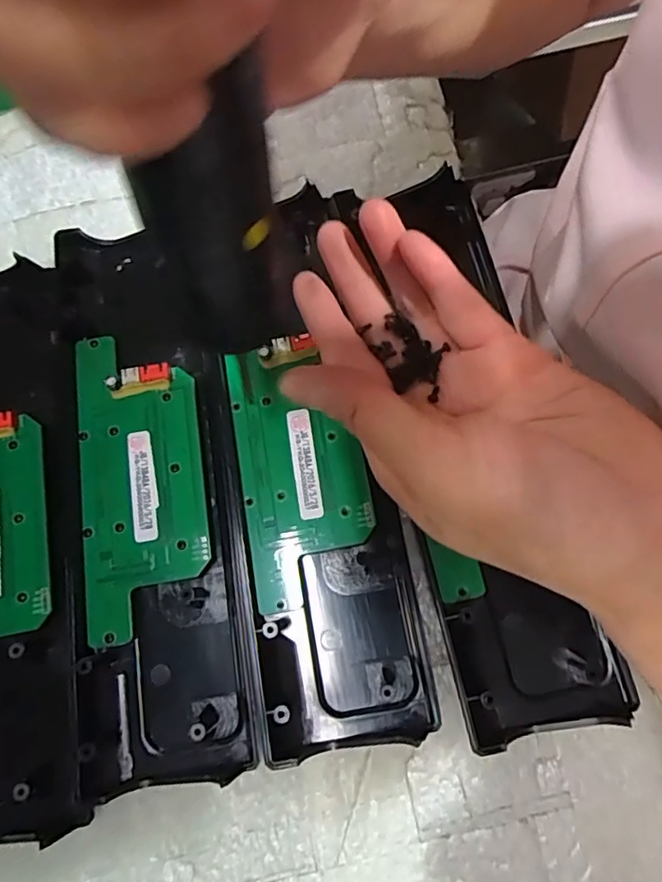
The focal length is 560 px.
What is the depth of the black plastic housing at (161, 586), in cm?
24.8
